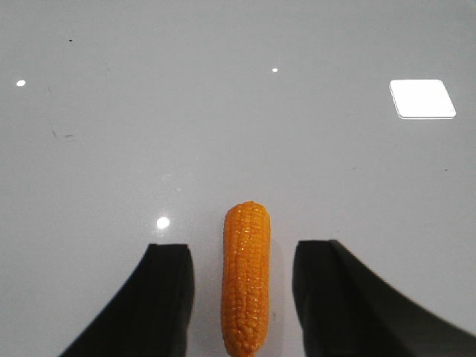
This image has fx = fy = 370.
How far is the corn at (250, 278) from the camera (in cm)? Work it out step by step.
True span ≈ 3.8 cm
Edge pixels: (222, 278), (268, 279)
Span in pixels = √((268 - 222)² + (279 - 278)²) = 46 px
Depth = focal length · true span / span in pixels = 370 · 3.8 / 46 = 30.6 cm
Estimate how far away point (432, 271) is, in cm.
33.7
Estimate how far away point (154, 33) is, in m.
0.606
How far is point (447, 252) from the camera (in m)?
0.348
